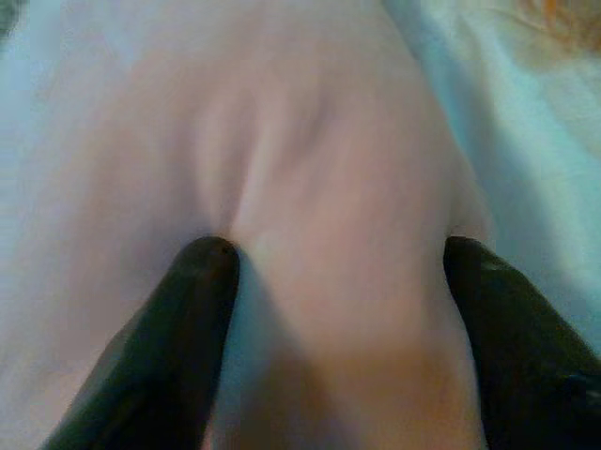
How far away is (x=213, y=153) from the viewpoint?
0.326 ft

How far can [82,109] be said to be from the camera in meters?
0.107

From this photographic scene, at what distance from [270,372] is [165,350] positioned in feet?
0.100

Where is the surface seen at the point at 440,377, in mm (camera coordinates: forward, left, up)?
(78, -29, -31)

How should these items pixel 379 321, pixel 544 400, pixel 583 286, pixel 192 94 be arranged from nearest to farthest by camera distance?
pixel 544 400, pixel 379 321, pixel 192 94, pixel 583 286

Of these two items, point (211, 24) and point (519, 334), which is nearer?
point (519, 334)

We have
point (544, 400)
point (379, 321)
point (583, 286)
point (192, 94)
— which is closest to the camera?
point (544, 400)

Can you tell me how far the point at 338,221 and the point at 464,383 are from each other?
0.141 feet

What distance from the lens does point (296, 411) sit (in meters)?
0.081

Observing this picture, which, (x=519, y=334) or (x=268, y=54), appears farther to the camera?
(x=268, y=54)

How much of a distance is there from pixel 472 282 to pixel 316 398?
41 millimetres

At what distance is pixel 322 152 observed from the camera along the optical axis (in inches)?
3.77

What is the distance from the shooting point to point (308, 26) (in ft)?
0.360

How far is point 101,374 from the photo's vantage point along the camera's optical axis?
6.2cm

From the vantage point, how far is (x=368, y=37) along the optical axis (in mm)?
120

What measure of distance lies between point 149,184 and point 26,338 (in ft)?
0.144

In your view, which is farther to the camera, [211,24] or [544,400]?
[211,24]

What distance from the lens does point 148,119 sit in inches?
3.97

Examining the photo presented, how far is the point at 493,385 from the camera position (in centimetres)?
7.2

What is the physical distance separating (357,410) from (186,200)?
0.209 ft

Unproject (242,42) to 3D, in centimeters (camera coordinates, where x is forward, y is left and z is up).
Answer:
(10.5, 1.5, 5.0)

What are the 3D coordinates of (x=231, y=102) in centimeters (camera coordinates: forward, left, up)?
(10.1, 1.8, 3.2)

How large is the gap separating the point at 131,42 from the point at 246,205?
0.060m
